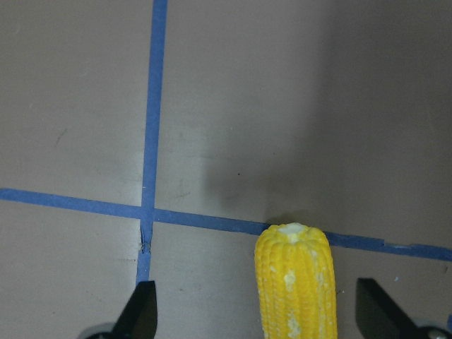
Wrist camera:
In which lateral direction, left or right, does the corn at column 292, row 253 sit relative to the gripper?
right

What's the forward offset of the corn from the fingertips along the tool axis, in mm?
36 mm

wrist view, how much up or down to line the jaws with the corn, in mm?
4 mm up

